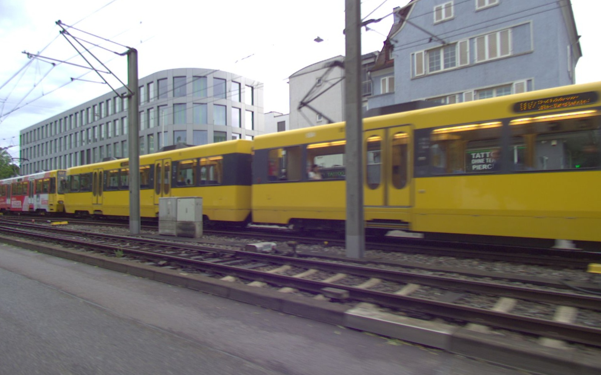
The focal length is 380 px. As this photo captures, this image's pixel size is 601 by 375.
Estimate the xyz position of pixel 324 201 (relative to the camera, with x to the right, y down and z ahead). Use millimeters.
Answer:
(693, 401, 11357)

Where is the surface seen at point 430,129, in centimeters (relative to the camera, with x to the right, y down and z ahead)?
(310, -135, 942)

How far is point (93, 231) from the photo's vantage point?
16609mm

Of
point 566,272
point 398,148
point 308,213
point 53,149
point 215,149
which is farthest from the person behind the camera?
point 53,149

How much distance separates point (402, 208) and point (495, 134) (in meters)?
3.43

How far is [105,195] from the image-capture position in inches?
834

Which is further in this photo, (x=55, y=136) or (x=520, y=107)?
(x=55, y=136)

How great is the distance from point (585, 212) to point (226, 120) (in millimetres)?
48002

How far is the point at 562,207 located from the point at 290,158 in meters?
7.23

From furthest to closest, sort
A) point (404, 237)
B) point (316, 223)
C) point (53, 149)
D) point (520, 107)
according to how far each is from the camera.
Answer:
point (53, 149)
point (316, 223)
point (404, 237)
point (520, 107)

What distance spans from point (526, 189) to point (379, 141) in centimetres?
356

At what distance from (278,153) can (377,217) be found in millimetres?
6105

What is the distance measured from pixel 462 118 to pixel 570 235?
3135 millimetres

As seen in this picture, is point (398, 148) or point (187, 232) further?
point (187, 232)

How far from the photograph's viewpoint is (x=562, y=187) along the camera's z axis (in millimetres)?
7745

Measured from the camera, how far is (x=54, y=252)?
378 inches

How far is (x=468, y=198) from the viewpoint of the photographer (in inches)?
348

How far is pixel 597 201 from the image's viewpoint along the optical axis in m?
7.38

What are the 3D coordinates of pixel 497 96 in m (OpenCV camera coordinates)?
(4.27, -1.91, 8.60)

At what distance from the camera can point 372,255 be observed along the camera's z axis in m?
9.52

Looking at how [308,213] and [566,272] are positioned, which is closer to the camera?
[566,272]

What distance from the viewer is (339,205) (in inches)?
434

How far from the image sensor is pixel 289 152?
12.3 metres
